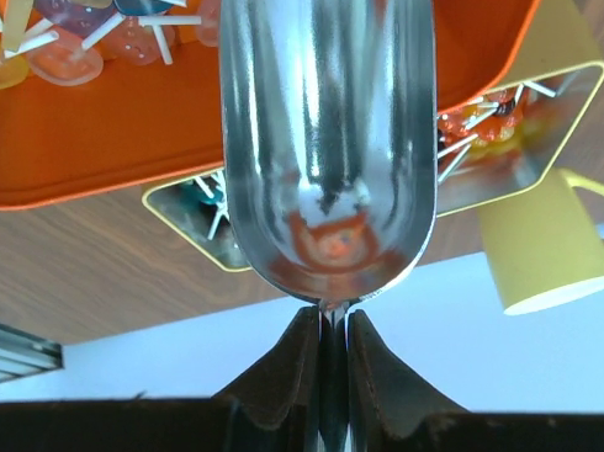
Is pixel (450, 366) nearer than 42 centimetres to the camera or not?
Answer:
No
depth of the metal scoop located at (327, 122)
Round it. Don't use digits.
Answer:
Thirteen centimetres
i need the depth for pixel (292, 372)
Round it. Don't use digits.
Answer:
Nine centimetres
